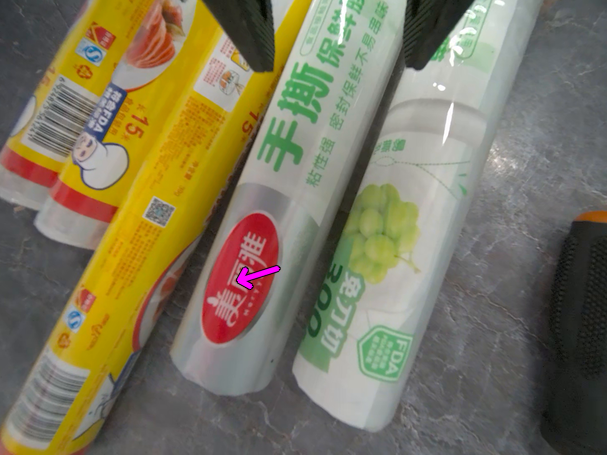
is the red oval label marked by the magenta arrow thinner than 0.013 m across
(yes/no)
No
